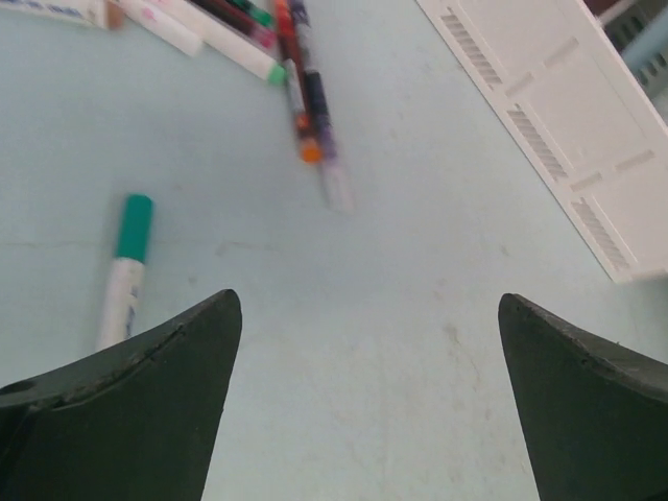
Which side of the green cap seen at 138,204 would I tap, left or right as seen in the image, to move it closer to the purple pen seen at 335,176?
left
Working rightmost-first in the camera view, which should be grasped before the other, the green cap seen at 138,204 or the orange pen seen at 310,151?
the orange pen
